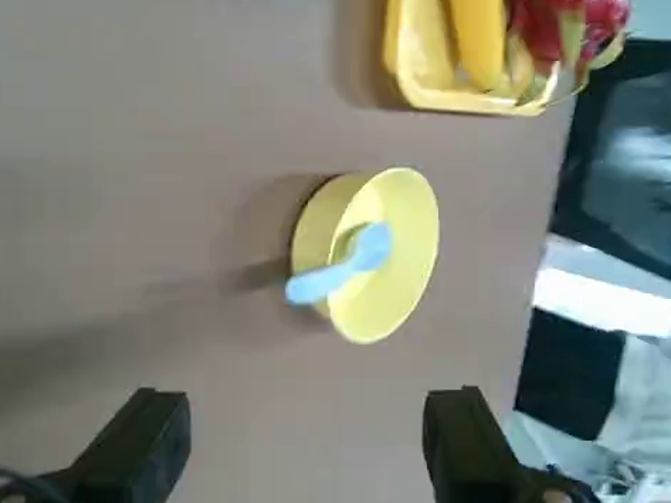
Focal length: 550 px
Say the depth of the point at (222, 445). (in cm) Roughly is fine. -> Roughly 36cm.
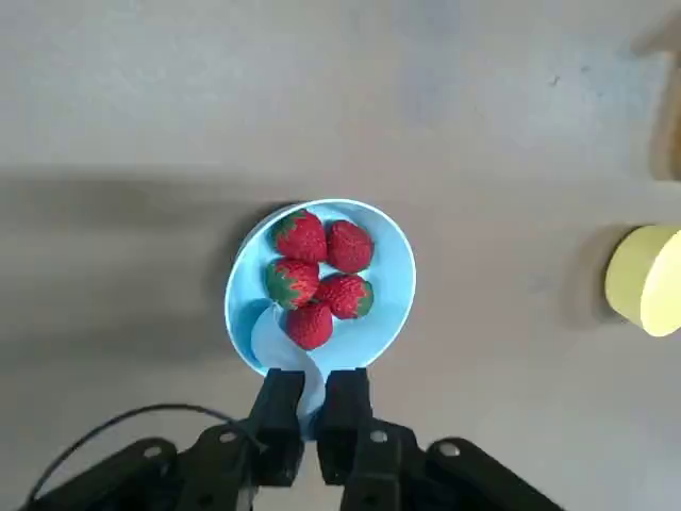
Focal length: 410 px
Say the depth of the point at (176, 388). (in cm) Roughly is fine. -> Roughly 27cm.
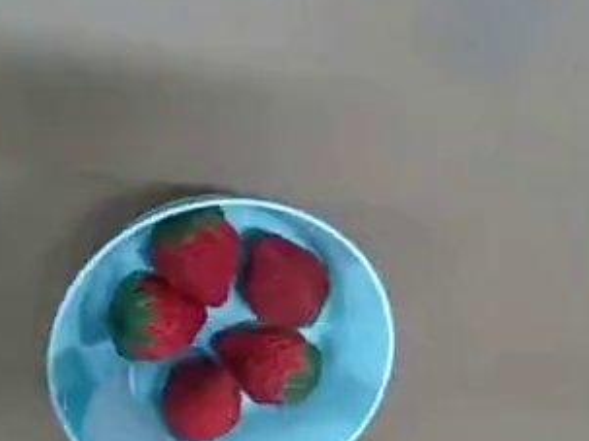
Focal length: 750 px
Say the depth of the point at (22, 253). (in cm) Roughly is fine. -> Roughly 27cm.
